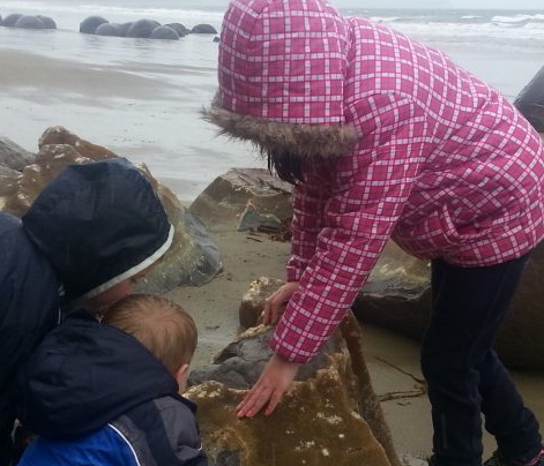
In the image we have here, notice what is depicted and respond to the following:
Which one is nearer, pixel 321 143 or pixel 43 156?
pixel 321 143

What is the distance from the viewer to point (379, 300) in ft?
13.0

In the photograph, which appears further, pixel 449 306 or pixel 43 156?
pixel 43 156

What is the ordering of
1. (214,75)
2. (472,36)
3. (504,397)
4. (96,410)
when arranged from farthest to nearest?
1. (472,36)
2. (214,75)
3. (504,397)
4. (96,410)

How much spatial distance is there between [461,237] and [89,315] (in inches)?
40.3

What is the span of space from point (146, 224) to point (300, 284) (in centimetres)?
47

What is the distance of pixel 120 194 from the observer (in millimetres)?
2034

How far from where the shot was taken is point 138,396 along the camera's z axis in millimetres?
1818

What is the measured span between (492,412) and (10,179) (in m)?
2.79

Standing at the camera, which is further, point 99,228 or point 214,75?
point 214,75

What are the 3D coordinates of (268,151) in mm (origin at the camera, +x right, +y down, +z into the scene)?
(-6, -206, 2337)

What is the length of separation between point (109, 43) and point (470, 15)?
38.5 m

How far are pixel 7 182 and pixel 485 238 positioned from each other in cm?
275

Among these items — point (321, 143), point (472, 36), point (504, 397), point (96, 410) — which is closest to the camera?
point (96, 410)

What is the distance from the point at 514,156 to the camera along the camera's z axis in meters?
2.44

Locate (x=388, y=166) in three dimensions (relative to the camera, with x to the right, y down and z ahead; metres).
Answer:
(0.29, -0.16, 2.22)

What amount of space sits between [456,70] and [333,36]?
17.9 inches

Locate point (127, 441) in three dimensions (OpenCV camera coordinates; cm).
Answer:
(-29, 42, 179)

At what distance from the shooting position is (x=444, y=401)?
2.63m

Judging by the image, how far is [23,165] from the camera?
5659 mm

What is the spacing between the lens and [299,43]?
220cm

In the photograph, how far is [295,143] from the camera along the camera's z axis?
2.20 m

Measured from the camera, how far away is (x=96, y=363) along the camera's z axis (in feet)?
5.99
